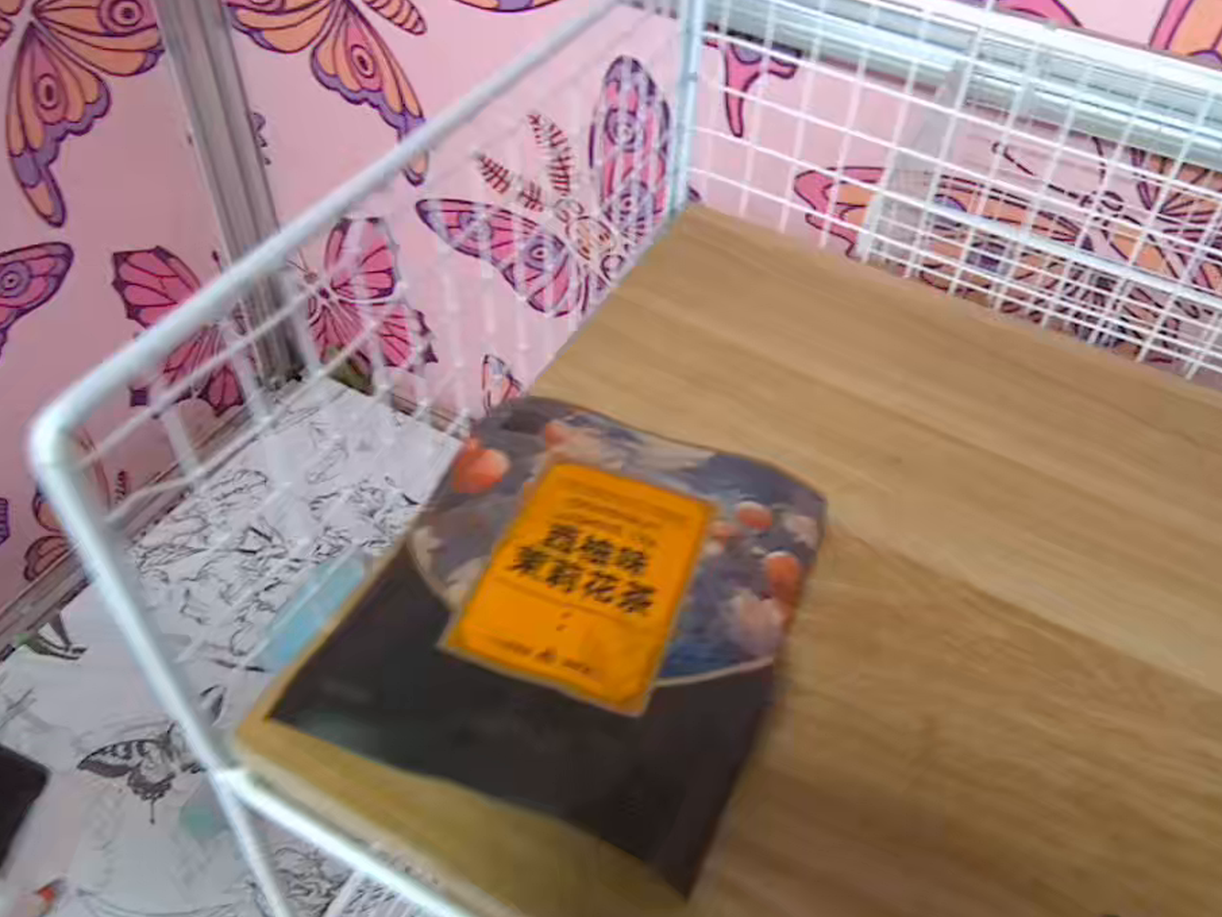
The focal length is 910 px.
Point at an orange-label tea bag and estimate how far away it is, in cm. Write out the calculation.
Pixel: (565, 620)
Endpoints: (494, 548), (678, 612)
Apparent span = sqrt((678 - 494)^2 + (612 - 548)^2) = 195 px
Real span ≈ 3.6 cm
Depth = focal length * real span / apparent span = 910 * 3.6 / 195 = 16.8 cm
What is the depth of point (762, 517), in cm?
19.0
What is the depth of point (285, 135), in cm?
69.3
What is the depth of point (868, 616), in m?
0.182
